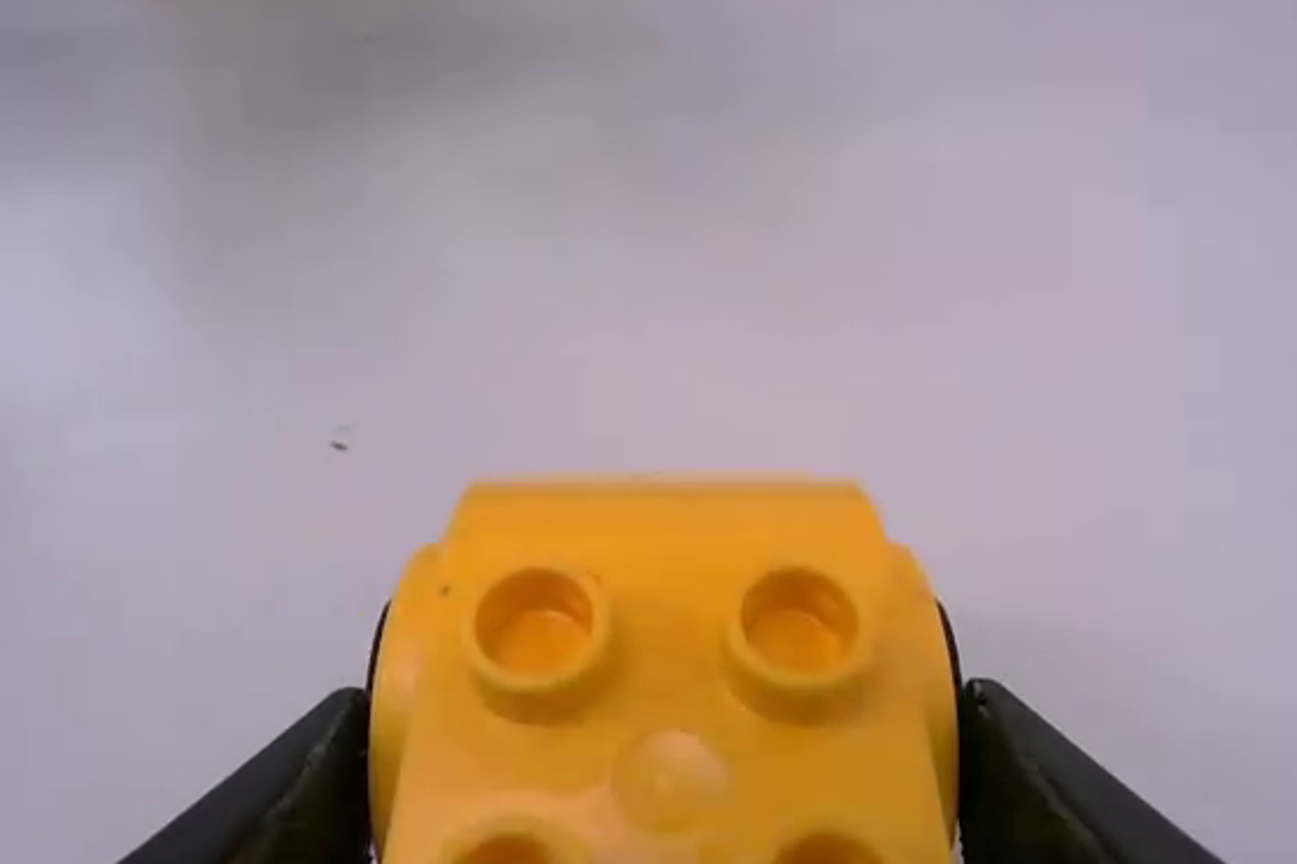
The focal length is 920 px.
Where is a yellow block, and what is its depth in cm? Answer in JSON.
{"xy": [664, 702], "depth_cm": 7.4}
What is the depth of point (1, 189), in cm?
24.5
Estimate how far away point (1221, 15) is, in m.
0.253
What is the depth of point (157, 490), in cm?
16.7
